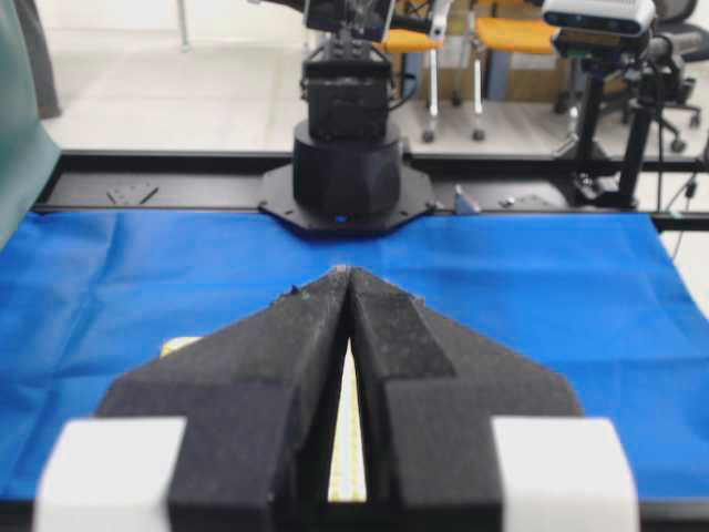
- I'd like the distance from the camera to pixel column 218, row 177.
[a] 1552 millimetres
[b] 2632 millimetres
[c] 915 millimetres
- c
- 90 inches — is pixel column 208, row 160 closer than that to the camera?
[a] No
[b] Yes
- b
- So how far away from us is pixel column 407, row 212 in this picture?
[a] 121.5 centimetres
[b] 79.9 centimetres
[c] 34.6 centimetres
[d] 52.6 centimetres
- b
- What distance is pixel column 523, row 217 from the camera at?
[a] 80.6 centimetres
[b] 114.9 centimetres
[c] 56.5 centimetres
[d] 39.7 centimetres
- a
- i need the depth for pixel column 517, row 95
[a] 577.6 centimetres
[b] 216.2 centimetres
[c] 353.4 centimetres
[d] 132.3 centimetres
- c
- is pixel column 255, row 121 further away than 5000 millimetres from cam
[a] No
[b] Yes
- a
